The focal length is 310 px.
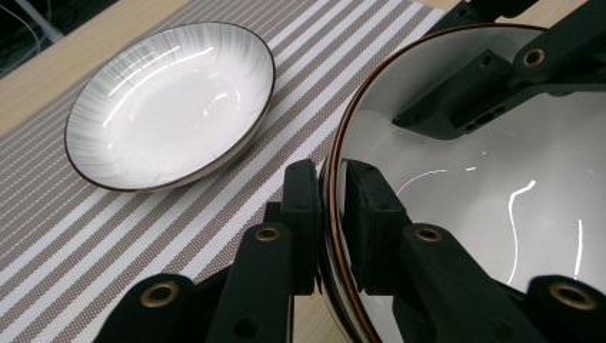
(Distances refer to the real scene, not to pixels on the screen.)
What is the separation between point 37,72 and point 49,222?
225mm

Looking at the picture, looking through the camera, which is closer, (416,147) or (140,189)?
(416,147)

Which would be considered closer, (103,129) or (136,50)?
(103,129)

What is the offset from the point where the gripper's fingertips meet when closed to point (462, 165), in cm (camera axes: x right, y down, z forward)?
(6.6, -1.1, 3.4)

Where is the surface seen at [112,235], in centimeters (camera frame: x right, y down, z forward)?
(-14.4, 4.8, 23.3)

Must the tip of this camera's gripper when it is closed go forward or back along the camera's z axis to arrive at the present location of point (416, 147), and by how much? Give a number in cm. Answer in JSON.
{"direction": "forward", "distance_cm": 2.8}

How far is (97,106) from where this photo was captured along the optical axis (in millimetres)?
280

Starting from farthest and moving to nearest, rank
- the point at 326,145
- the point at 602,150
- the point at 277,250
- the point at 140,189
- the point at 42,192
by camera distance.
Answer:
the point at 42,192
the point at 326,145
the point at 140,189
the point at 602,150
the point at 277,250

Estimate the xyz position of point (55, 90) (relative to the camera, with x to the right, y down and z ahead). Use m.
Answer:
(-0.274, -0.090, 0.340)

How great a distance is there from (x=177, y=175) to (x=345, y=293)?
20.3 cm

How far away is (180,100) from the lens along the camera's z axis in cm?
28.4

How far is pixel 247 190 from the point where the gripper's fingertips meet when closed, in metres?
0.129

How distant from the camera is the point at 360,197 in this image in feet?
0.253

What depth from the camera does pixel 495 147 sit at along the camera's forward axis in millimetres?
142

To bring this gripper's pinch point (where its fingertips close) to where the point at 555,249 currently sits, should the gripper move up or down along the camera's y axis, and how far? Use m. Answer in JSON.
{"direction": "down", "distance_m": 0.025}

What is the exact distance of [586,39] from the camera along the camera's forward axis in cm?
6.5

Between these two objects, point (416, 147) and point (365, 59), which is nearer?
point (416, 147)

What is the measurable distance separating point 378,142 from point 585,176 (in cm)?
8.1

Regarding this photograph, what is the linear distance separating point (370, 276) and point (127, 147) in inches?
10.17

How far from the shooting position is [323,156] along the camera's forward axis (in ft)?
0.773

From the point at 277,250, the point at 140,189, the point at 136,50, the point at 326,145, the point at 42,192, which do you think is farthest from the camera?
the point at 136,50

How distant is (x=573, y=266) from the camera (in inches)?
4.82

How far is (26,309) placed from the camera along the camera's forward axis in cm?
21.4

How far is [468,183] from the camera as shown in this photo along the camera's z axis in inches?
5.77

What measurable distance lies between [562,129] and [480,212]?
0.046 meters

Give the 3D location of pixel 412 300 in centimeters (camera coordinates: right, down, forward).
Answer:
(2.2, 2.6, 6.2)

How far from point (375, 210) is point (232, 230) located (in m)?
0.167
